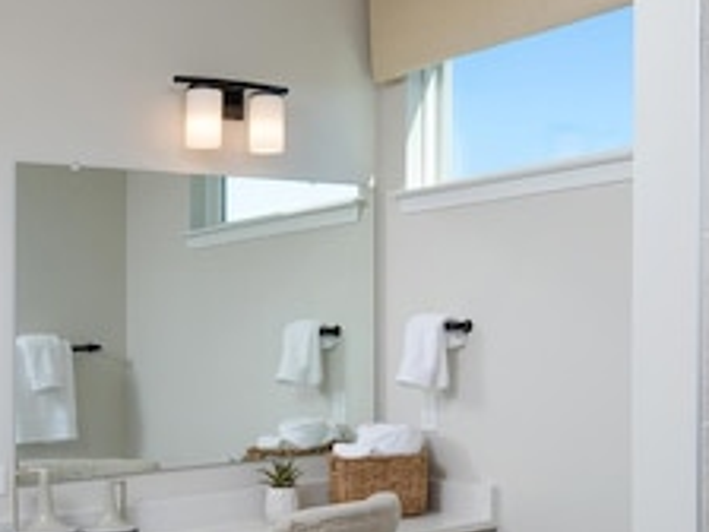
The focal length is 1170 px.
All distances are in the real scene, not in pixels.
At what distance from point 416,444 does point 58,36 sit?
5.32ft

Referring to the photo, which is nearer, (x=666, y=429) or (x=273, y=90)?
(x=666, y=429)

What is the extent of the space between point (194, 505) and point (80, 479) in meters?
0.37

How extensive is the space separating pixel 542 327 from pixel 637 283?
1.54 meters

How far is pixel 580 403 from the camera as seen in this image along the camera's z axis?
336 centimetres

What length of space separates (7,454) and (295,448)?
0.95 m

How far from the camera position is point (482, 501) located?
362 centimetres

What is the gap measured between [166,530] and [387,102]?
1634mm

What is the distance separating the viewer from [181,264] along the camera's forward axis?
3698mm

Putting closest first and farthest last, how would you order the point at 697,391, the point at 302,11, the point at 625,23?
the point at 697,391 → the point at 625,23 → the point at 302,11

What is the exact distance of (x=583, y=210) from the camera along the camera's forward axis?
11.0 ft

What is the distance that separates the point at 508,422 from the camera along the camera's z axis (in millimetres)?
3584

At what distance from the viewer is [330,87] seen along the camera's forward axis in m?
4.04

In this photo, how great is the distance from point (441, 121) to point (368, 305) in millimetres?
666

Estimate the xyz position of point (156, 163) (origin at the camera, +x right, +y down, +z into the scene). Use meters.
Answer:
(-0.60, -0.31, 3.66)

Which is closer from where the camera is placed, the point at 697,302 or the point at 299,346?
the point at 697,302

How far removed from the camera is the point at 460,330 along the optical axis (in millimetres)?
3744

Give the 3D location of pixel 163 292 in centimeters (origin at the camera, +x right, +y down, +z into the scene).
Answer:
(-58, 9, 365)

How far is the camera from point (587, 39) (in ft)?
11.4

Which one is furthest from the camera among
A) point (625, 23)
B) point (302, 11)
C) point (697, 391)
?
point (302, 11)

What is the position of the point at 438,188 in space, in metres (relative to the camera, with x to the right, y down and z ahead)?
(0.28, -0.25, 3.86)

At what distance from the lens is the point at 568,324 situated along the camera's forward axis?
341cm

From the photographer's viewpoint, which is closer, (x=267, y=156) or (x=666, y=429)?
(x=666, y=429)
